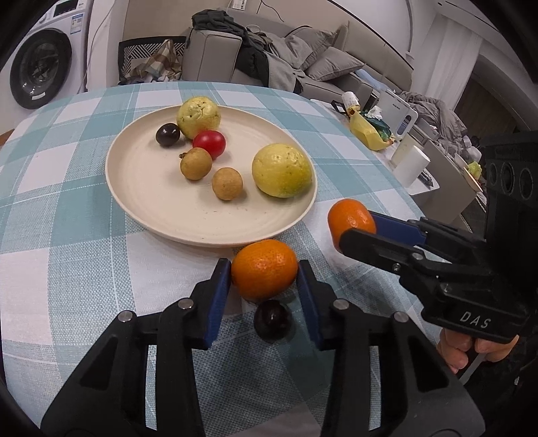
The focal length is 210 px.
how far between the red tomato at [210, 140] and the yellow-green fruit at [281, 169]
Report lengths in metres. 0.086
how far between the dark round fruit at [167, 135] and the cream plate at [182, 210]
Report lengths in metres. 0.099
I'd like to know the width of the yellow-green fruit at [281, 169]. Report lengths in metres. 0.059
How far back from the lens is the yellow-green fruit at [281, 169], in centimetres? 19.0
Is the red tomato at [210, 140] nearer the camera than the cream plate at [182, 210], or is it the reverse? cream plate
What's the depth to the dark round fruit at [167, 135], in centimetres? 21.1
